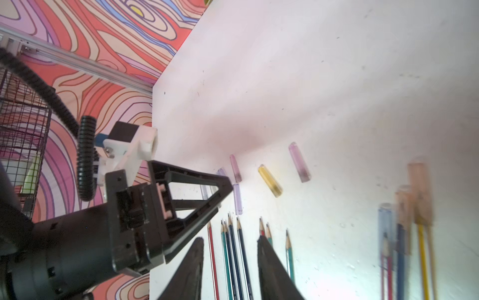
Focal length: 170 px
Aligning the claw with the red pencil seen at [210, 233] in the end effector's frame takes 2 inches to the left and 8 inches down.
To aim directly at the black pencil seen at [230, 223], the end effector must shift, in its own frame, down.
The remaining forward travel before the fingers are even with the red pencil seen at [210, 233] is 6 inches.
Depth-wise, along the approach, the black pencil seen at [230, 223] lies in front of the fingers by 6 inches.
